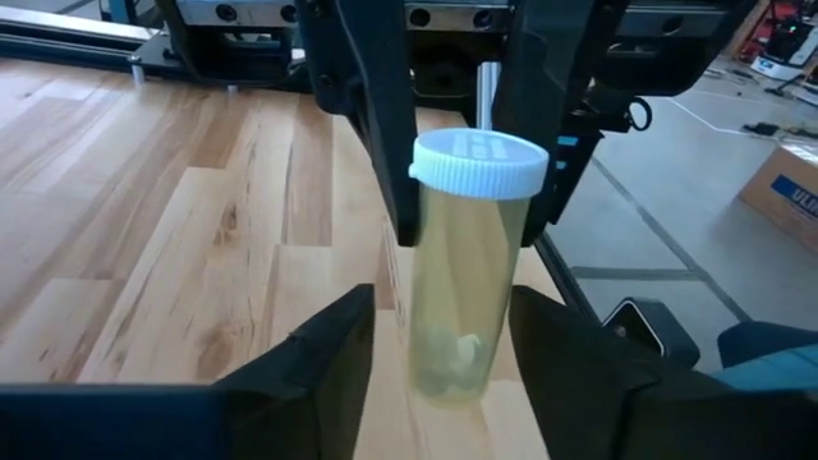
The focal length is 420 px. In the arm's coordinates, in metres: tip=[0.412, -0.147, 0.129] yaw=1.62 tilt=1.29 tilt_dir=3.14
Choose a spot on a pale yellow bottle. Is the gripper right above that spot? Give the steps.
Pale yellow bottle: at (478, 168)
Spot straight below the gripper: (450, 306)
Error right in the image: about -0.004 m
Error up in the image: about 0.000 m
Image right, in the arm's axes = (cos(yaw), sin(yaw)) = (cos(1.62), sin(1.62)) = (-0.049, 0.999)
Image up, in the arm's axes = (-sin(yaw), cos(yaw)) = (-0.999, -0.049)
Move = error right * image right + error up * image up = -0.004 * (-0.049, 0.999) + 0.000 * (-0.999, -0.049) = (0.000, -0.004) m
Target = tip + move = (0.412, -0.147) + (0.000, -0.004) = (0.412, -0.151) m
Length of the move = sqrt(0.000^2 + (-0.004)^2) = 0.004 m
Lined up (within 0.02 m)? 0.004 < 0.02, so yes
